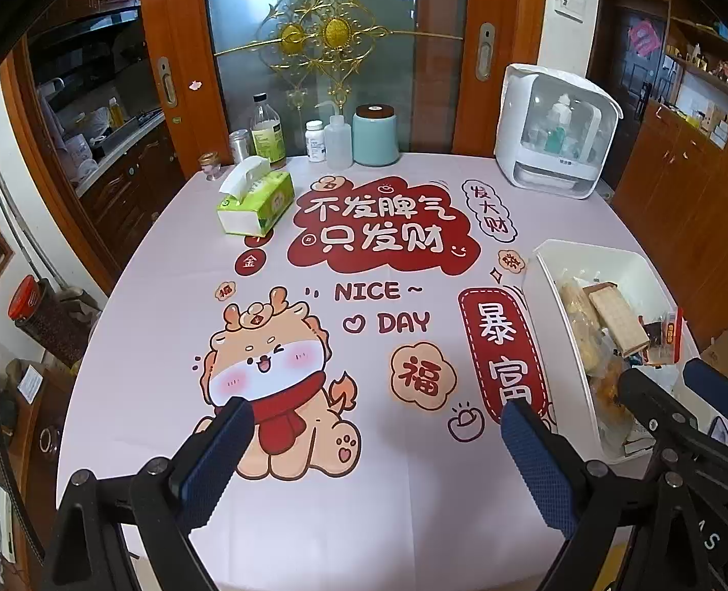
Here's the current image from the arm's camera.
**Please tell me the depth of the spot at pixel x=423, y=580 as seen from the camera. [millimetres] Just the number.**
210

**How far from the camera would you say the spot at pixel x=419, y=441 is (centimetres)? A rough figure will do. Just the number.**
31

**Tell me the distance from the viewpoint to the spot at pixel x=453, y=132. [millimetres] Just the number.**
738

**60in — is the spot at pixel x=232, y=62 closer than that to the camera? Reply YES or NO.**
YES.

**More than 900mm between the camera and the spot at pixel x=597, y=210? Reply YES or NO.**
NO.

